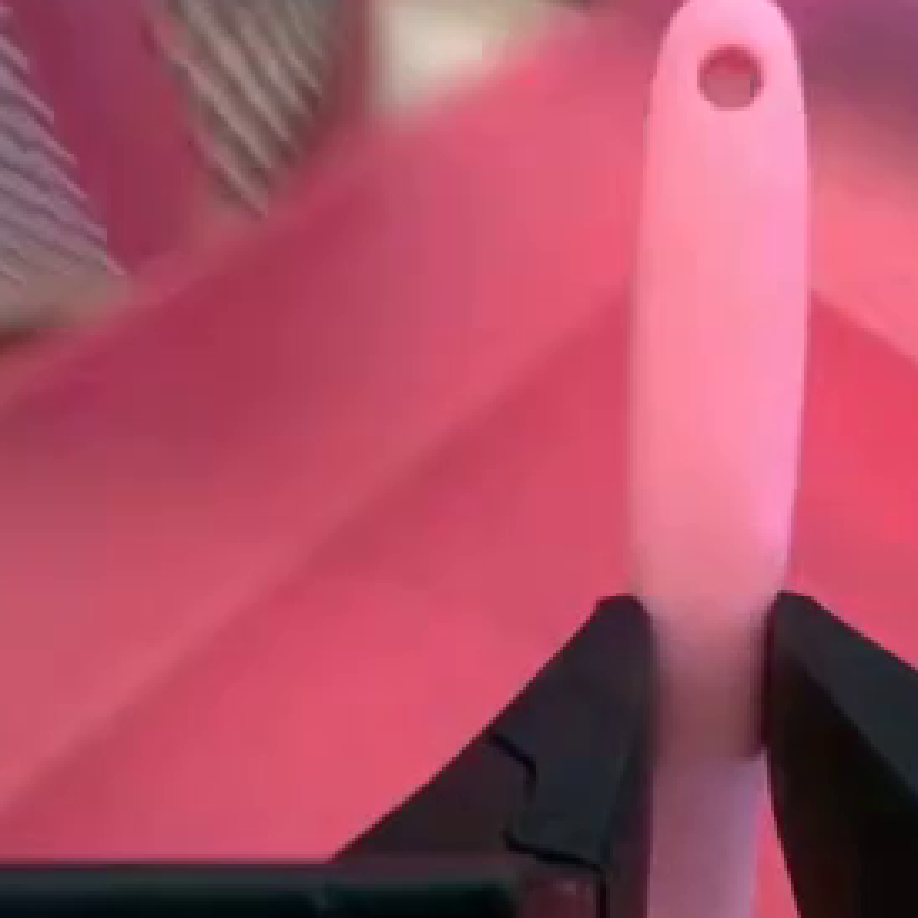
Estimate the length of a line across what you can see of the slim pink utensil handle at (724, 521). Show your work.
Actual size ≈ 1.5 cm
Edge pixels: (631, 518), (789, 524)
Size in the image = √((789 − 631)² + (524 − 518)²) = 158 px
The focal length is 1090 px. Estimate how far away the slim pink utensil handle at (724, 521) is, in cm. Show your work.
Depth = focal length × actual size ÷ size in the image = 1090 × 1.5 ÷ 158 = 10.3 cm
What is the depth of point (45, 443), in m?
0.148
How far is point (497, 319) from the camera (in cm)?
21.1
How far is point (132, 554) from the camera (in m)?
0.166
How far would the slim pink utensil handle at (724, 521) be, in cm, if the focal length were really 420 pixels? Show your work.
Depth = focal length × actual size ÷ size in the image = 420 × 1.5 ÷ 158 = 4.0 cm
